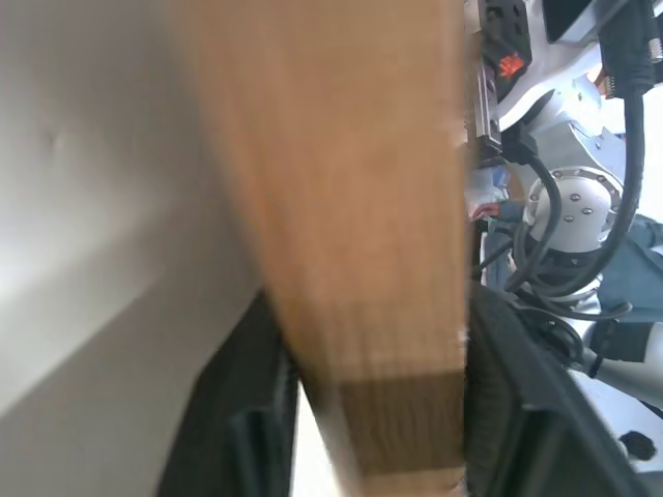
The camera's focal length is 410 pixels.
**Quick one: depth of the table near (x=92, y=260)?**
That's 7.8 cm.

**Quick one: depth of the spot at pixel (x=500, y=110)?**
That's 19.6 cm.

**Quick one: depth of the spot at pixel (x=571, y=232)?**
That's 25.1 cm.

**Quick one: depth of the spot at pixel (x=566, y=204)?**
That's 24.6 cm.

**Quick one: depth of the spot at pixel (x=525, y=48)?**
That's 17.8 cm.

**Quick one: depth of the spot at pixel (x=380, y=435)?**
That's 7.0 cm.

